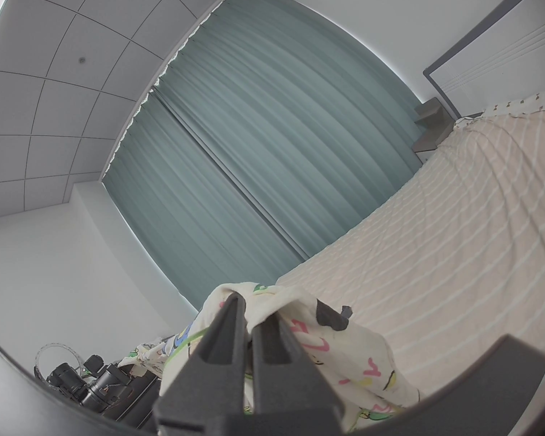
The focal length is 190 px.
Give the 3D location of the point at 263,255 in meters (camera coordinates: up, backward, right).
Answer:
(-0.377, -1.862, -0.081)

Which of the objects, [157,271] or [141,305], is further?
[157,271]

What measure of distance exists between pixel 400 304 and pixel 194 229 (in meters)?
1.887

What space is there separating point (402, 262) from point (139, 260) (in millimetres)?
2599

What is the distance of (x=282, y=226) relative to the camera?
5.681 ft

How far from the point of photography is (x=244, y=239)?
72.96 inches

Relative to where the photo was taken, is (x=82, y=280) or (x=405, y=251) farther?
(x=82, y=280)

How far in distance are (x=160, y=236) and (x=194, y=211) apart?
65.1 cm

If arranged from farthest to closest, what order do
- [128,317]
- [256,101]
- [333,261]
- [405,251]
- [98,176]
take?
[98,176] → [128,317] → [256,101] → [333,261] → [405,251]

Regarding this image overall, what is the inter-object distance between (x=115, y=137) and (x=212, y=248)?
195.7cm

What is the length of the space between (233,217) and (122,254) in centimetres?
153.0

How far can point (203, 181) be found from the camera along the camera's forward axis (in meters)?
1.768

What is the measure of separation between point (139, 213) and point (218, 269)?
1.277m

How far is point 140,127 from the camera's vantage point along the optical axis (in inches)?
68.82

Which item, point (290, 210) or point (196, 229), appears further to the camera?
point (196, 229)

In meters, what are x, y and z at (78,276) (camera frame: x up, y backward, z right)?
(-0.795, -1.464, -2.243)

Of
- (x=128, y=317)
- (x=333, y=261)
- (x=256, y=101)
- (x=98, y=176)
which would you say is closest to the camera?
(x=333, y=261)

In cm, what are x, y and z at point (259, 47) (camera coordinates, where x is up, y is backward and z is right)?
(158.1, -131.8, -6.0)

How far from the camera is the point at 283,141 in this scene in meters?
1.543

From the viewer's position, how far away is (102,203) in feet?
6.362

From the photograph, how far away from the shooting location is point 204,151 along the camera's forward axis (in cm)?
168.4

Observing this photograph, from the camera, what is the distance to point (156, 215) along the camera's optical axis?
1991 mm

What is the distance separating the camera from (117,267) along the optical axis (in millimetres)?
1763
